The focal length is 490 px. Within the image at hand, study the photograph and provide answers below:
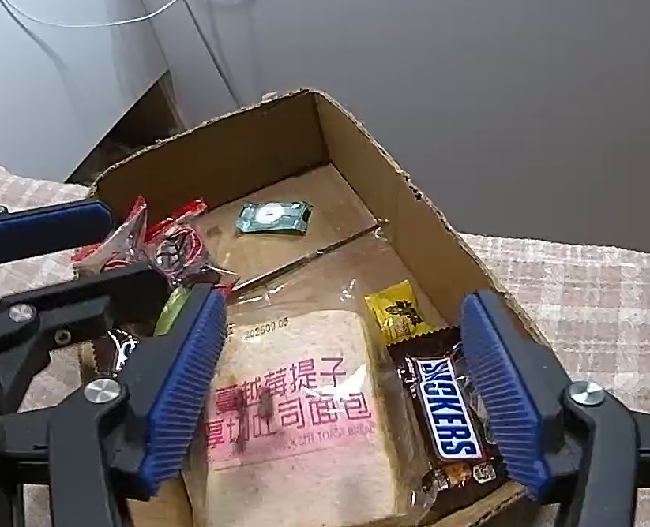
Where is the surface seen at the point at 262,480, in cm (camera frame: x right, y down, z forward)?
(-2.5, 8.8, 18.0)

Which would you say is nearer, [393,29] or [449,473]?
[449,473]

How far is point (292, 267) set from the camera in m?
0.28

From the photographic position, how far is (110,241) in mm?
234

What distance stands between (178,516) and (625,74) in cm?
63.4

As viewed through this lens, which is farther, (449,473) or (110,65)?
(110,65)

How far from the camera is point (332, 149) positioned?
317mm

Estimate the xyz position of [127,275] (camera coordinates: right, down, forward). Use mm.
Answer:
(-58, 5, 136)

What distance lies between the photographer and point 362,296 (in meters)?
0.27

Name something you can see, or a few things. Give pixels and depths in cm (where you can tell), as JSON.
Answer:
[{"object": "yellow packet", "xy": [396, 310], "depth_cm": 24.5}, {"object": "green packet", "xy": [272, 217], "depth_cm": 30.2}, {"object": "open cardboard box", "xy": [416, 188]}, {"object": "wrapped bread loaf", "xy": [298, 424], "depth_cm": 18.2}]

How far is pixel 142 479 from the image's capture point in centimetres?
7.0

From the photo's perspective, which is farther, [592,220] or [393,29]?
[592,220]

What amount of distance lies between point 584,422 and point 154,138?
911mm

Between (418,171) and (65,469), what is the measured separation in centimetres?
73.4

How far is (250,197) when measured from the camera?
13.00 inches

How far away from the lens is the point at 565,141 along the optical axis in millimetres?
606

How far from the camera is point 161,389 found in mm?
85

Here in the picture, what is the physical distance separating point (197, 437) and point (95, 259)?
104 mm
